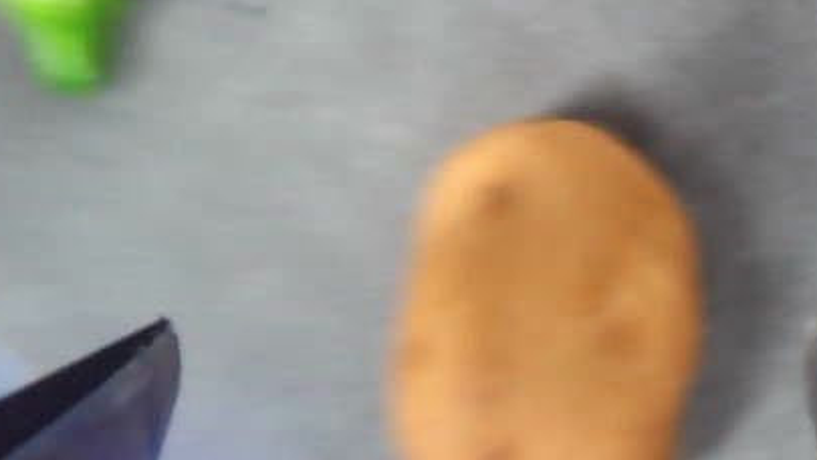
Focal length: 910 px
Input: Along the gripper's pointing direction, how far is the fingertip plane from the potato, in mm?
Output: Roughly 41 millimeters ahead of the tips.
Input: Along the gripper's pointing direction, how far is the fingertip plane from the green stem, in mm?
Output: Roughly 127 millimeters ahead of the tips.
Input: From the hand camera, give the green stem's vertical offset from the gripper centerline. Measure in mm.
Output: Estimate: 21 millimeters up.
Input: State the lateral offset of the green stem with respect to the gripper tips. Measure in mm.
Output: From here, 114 millimeters left.
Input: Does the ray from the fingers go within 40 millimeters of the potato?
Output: Yes
